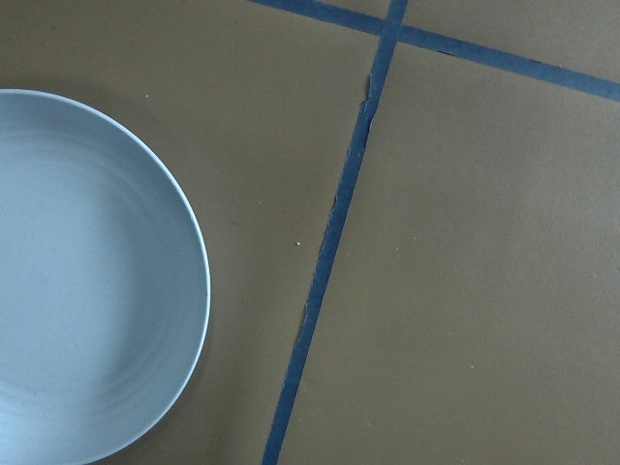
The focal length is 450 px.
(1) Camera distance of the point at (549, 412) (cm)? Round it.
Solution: about 29 cm
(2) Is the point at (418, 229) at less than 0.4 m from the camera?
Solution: yes
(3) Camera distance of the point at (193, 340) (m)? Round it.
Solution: about 0.27 m
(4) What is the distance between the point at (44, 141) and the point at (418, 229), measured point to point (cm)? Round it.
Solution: about 24 cm
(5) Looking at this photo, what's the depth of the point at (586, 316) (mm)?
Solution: about 285 mm
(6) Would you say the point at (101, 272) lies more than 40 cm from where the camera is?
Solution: no
